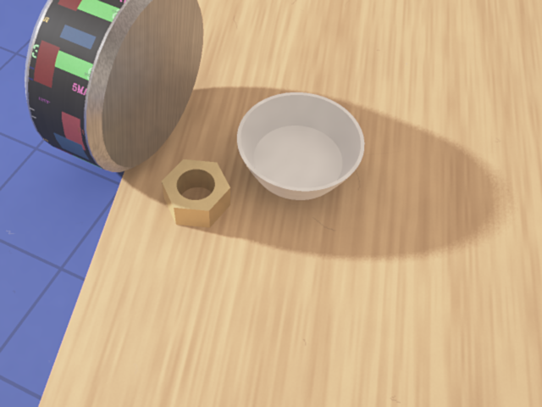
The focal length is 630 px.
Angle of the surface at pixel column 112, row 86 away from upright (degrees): 0°
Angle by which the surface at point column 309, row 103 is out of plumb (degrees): 20°
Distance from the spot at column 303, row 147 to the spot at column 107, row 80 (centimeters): 10.5 centimeters
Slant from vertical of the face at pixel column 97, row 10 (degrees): 71°
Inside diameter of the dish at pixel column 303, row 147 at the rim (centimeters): 5.4 centimeters
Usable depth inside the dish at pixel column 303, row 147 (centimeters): 1.5 centimeters
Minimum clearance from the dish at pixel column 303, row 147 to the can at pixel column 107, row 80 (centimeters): 3.0 centimeters
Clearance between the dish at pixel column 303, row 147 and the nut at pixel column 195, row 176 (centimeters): 1.1 centimeters
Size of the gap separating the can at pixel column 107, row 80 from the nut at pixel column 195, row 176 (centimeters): 1.5 centimeters
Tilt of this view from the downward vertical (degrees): 34°
